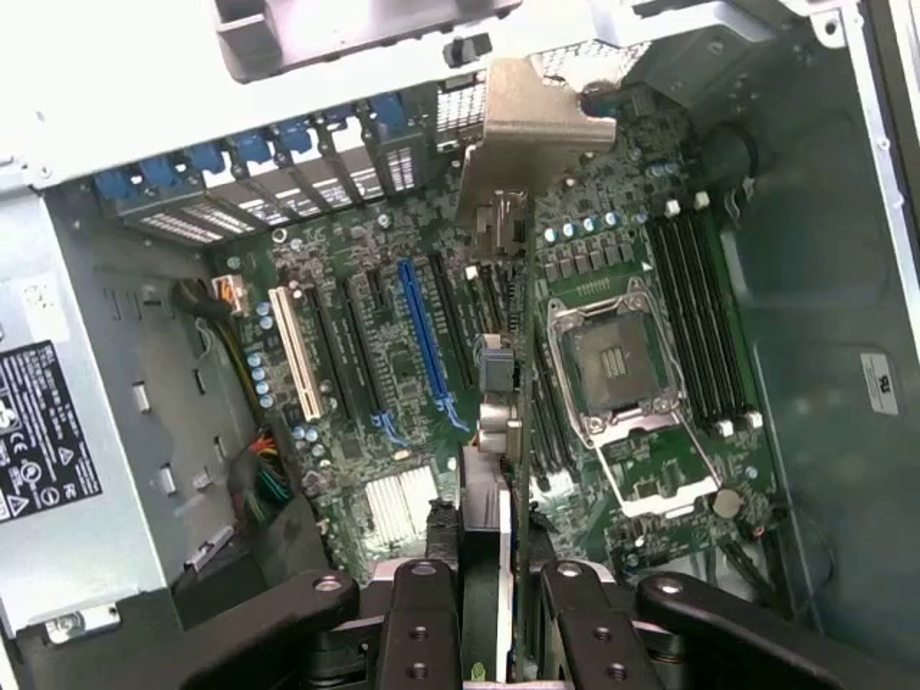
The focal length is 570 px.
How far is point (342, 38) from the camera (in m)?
0.373
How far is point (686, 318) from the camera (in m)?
0.375
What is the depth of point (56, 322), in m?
0.219
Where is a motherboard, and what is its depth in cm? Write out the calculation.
Location: (368, 305)
Endpoints: (294, 444), (732, 300)
Apparent size = √((732 − 294)² + (444 − 300)²) = 461 px
Real size ≈ 30.4 cm
Distance from the camera = focal length × real size / apparent size = 570 × 30.4 / 461 = 37.6 cm
